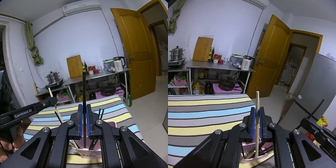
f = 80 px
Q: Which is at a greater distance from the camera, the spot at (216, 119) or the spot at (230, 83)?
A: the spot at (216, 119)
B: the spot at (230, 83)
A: B
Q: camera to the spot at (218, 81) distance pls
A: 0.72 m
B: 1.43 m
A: B
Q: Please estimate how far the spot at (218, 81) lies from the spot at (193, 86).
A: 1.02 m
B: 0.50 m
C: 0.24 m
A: B
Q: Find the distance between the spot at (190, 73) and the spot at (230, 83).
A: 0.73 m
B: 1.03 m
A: A
